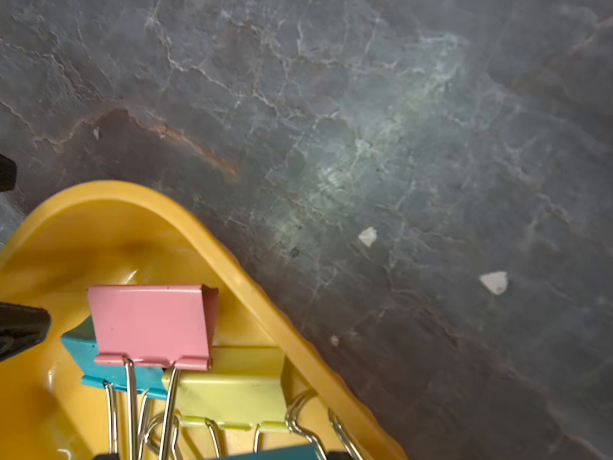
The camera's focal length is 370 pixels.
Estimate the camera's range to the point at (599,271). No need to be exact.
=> About 163 mm from the camera.
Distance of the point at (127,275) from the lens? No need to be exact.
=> Depth: 172 mm.
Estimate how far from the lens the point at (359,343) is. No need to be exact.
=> Maybe 168 mm.
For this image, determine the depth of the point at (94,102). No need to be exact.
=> Close to 189 mm.
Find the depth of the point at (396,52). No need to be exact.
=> Approximately 176 mm.
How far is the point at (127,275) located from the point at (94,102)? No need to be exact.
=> 92 mm
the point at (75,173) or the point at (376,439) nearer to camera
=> The nearer one is the point at (376,439).
